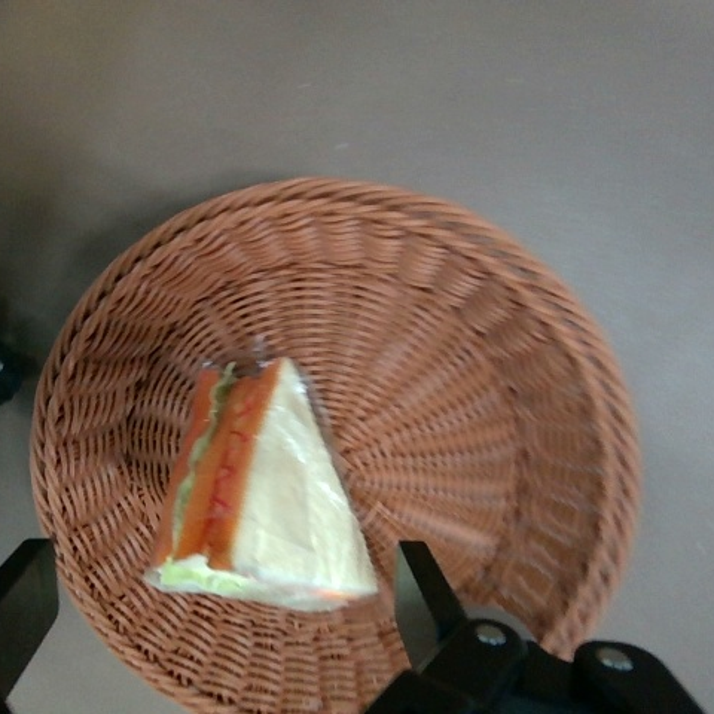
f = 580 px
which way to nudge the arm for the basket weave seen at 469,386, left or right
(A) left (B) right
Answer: B
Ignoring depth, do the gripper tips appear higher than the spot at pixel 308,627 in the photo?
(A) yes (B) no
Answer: A
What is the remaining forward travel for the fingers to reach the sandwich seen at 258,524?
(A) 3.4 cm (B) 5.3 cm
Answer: B
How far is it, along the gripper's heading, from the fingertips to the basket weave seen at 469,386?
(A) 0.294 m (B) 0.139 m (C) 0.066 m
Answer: B
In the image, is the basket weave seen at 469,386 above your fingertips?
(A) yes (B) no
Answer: A
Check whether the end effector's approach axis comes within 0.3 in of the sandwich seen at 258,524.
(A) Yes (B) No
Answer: B
